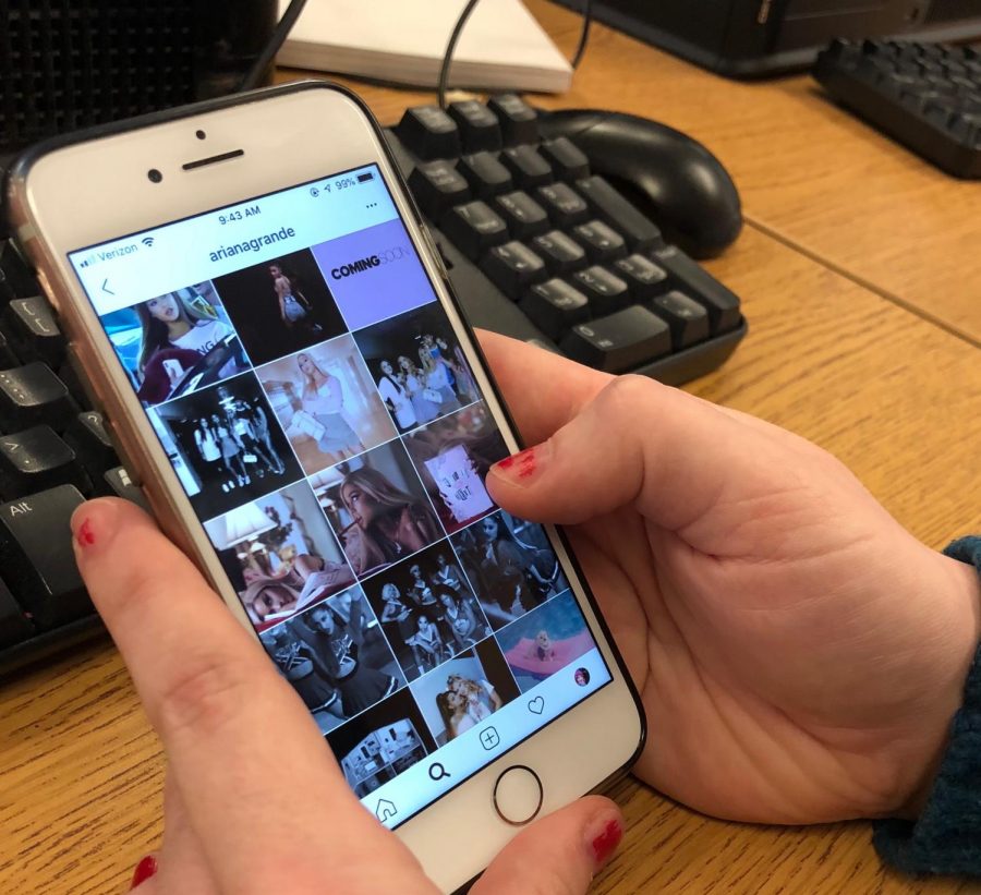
(1) What is the maximum extent of the keyboard key at [619, 340], in cm?
Solution: 2.9 centimetres
(2) what's the real distance the black keyboard at [559, 248] to the keyboard key at [619, 340]
In cm, please.
Solution: 3.9 centimetres
(3) Checking: how far is the keyboard key at [619, 340] from my camera right now, in cm?
Solution: 37.7 centimetres
